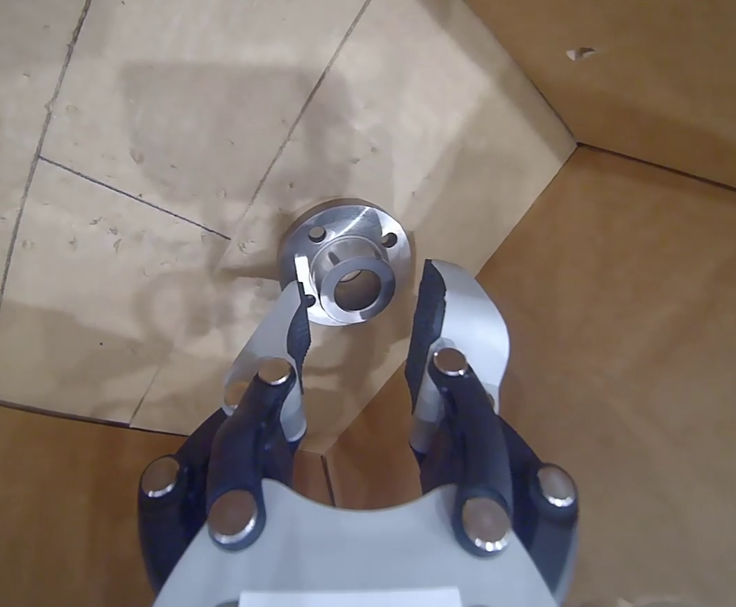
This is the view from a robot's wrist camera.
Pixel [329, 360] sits 17.5 cm from the camera.
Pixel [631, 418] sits 10.3 cm from the camera.
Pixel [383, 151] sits 12.2 cm from the camera.
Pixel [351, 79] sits 10.6 cm from the camera.
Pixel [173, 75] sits 9.2 cm from the camera.
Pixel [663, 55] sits 7.0 cm from the camera.
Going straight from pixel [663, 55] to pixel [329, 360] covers 16.4 cm.
